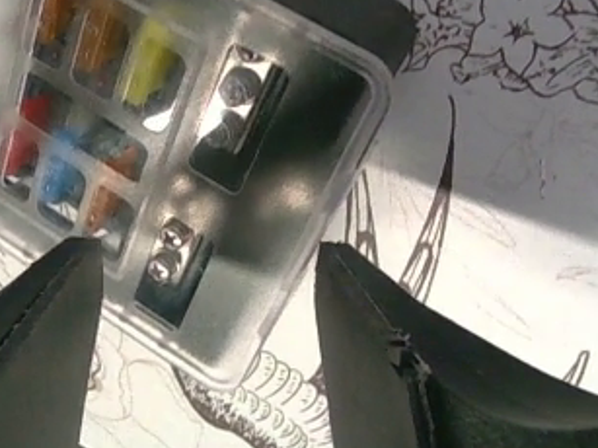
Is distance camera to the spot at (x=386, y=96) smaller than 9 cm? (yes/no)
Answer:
no
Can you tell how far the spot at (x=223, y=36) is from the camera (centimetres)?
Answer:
13.4
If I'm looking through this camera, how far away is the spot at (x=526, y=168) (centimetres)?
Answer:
16.1
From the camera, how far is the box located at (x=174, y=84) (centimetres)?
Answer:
14.3
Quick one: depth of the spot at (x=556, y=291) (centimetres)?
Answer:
17.1
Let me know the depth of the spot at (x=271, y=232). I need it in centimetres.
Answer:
15.0
